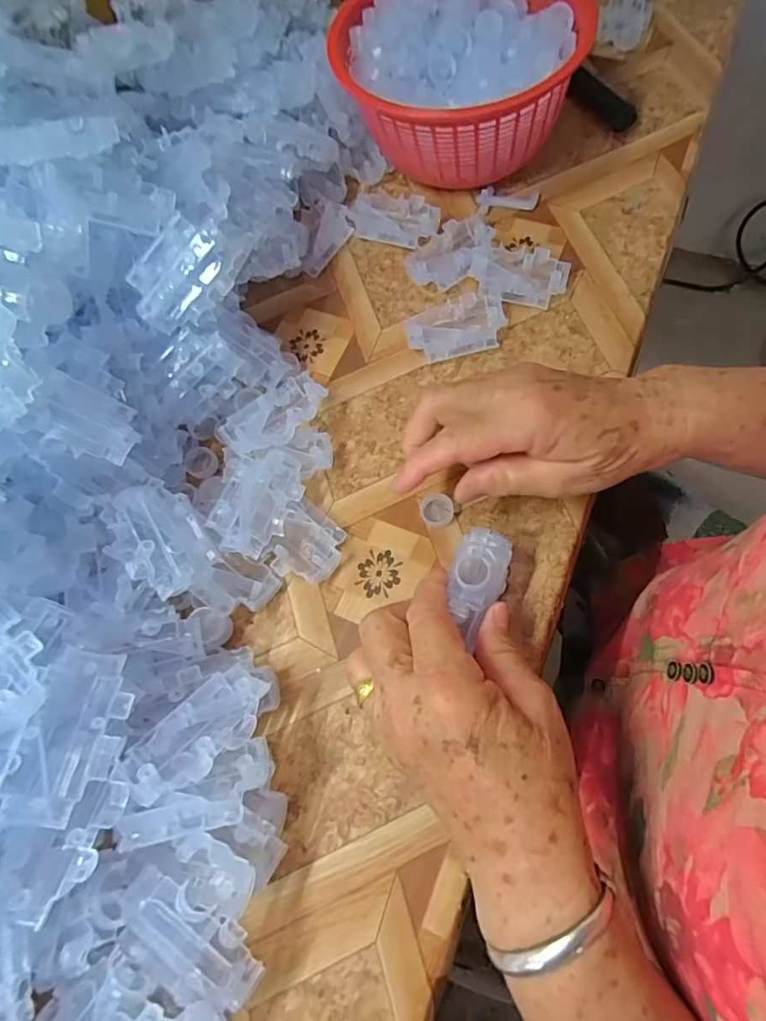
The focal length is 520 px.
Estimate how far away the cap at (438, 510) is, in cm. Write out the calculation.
Edge pixels: (420, 512), (457, 512)
True size ≈ 2.3 cm
Size in the image = 457 - 420 = 37 px
Depth = focal length · true size / size in the image = 520 · 2.3 / 37 = 32.3 cm
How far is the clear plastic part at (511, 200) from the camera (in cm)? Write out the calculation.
Edge pixels: (475, 198), (539, 199)
True size ≈ 5.0 cm
Size in the image = √((539 - 475)² + (199 - 198)²) = 64 px
Depth = focal length · true size / size in the image = 520 · 5.0 / 64 = 40.6 cm
